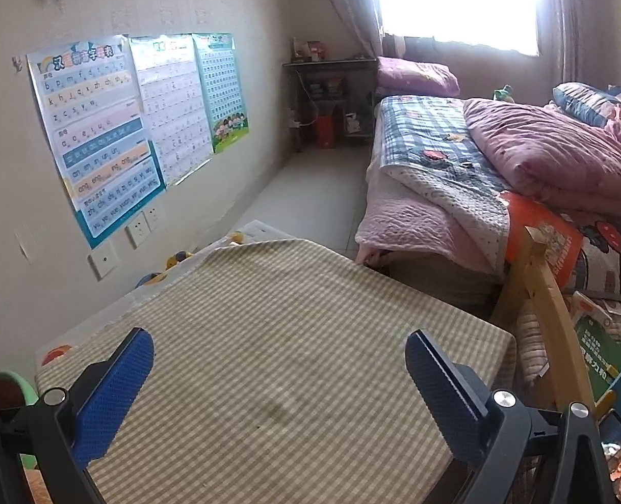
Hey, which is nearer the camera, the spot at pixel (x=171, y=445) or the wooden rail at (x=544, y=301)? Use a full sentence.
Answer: Of the spot at pixel (x=171, y=445) and the wooden rail at (x=544, y=301), the shallower in depth is the spot at pixel (x=171, y=445).
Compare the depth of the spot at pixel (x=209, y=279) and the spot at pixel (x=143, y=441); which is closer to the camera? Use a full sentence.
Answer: Of the spot at pixel (x=209, y=279) and the spot at pixel (x=143, y=441), the camera is closer to the spot at pixel (x=143, y=441).
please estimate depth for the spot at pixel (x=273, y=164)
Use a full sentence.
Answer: From where the picture was taken, the spot at pixel (x=273, y=164) is about 80.3 inches away.
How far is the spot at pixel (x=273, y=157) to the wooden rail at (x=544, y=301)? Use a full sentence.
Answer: The real-world distance between the spot at pixel (x=273, y=157) and the wooden rail at (x=544, y=301) is approximately 76.1 inches.
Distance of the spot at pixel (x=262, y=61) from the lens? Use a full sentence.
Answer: From the viewpoint of this photo, the spot at pixel (x=262, y=61) is 67.6 inches away.
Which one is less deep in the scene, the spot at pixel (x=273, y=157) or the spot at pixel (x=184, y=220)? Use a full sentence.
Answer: Of the spot at pixel (x=273, y=157) and the spot at pixel (x=184, y=220), the lower depth value goes to the spot at pixel (x=184, y=220).
